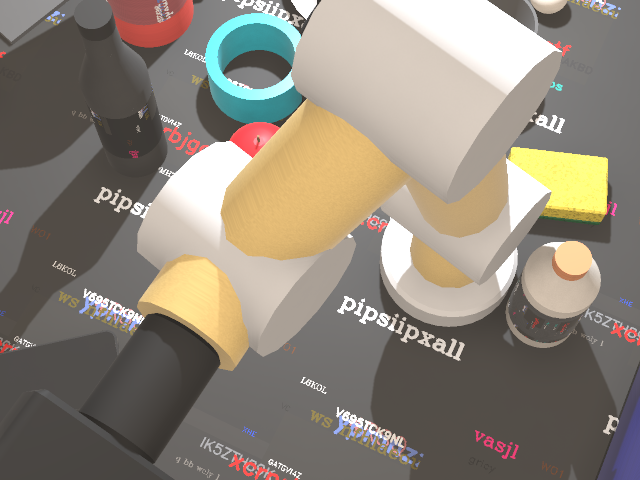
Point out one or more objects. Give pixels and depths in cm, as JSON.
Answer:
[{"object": "sponge", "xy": [568, 183], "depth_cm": 102.3}]

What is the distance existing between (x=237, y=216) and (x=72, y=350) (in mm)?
397

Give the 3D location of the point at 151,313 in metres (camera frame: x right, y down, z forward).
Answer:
(-0.104, 0.045, 0.669)

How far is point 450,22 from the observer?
0.52 metres

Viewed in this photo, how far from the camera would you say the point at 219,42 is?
105.9 centimetres

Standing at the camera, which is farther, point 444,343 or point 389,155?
point 444,343

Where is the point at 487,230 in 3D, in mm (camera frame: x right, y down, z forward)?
(130, -7, 836)

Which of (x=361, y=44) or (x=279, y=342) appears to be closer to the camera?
(x=361, y=44)

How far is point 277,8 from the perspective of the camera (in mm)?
1132

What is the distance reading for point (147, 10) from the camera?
105.4 centimetres

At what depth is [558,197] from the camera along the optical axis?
1017mm

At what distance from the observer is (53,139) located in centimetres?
107.0

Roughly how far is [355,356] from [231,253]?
36.1 centimetres

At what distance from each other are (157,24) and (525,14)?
1.191 ft

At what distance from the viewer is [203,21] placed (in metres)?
1.12

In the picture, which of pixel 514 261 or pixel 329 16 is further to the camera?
pixel 514 261

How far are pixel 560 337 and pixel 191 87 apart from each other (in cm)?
44.0

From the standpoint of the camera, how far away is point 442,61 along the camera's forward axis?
514 millimetres
